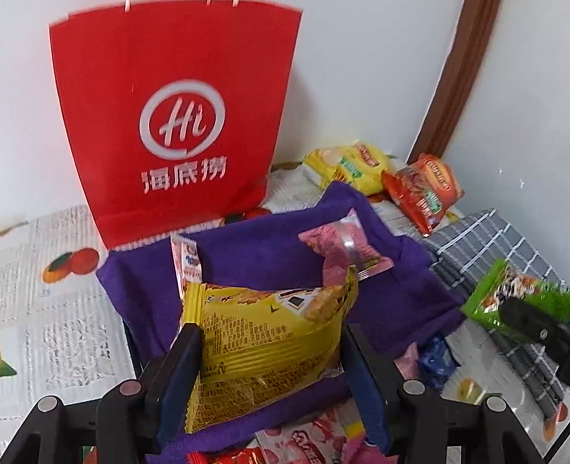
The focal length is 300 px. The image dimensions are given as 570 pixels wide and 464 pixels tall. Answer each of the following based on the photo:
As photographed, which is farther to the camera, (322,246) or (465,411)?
(322,246)

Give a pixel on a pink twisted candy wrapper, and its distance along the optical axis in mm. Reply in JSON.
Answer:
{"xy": [344, 246], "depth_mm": 317}

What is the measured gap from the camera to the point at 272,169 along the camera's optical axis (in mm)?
497

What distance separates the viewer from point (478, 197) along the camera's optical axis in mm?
594

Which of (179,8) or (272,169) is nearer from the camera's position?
(179,8)

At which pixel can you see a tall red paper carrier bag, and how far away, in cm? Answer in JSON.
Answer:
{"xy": [179, 121], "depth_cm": 25.5}

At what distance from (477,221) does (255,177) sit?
394mm

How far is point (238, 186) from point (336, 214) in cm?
13.3

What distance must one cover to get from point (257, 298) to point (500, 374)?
362 mm

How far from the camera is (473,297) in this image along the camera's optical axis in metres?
0.174

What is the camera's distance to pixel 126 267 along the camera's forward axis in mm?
272

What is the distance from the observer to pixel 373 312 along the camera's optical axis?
313mm

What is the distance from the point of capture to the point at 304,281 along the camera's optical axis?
13.00 inches

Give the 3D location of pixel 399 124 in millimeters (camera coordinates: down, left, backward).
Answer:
(-244, -259, -603)

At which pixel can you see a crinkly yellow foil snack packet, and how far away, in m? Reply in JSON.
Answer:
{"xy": [265, 343], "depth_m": 0.091}

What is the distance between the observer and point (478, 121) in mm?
538

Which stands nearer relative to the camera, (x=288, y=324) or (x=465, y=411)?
(x=465, y=411)

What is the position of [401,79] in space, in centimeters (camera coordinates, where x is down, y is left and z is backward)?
(-30.7, -23.5, -50.8)

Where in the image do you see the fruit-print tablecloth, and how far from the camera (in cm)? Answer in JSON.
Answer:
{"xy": [34, 328], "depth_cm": 22.1}

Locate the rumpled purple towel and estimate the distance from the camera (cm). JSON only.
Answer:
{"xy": [276, 256], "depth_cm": 34.8}

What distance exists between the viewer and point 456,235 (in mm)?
410

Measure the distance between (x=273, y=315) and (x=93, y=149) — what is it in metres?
0.244
